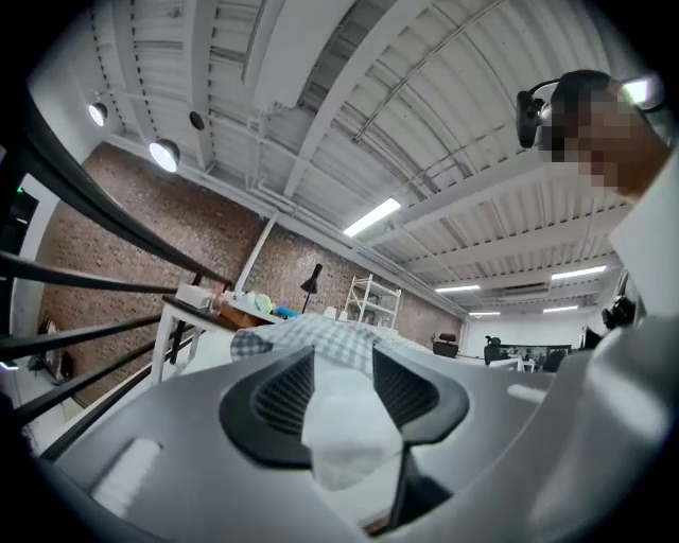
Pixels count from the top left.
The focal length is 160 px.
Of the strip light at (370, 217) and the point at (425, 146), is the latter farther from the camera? nope
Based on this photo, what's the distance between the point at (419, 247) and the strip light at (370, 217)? That's roughly 1.88 m.
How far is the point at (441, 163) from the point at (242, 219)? Somewhere around 3.35 m.
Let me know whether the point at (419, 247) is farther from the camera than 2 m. yep
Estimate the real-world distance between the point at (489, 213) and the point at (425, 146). 1.54 m
